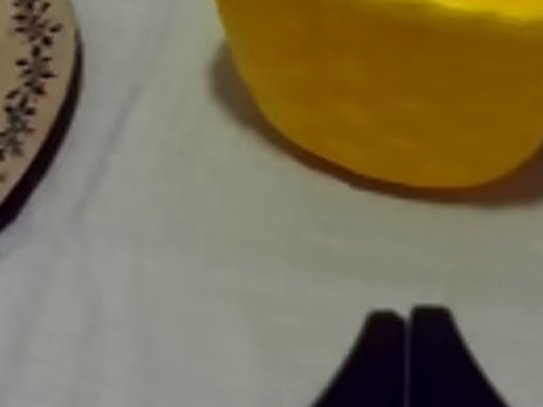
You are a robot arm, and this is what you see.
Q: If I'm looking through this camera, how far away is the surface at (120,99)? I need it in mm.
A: 379 mm
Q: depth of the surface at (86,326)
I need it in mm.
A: 299 mm
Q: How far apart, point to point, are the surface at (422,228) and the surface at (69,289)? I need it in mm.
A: 143 mm
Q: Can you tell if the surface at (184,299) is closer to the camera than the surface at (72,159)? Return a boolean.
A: True
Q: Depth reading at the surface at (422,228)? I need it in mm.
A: 325 mm
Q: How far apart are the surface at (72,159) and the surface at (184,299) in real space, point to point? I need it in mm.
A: 92 mm
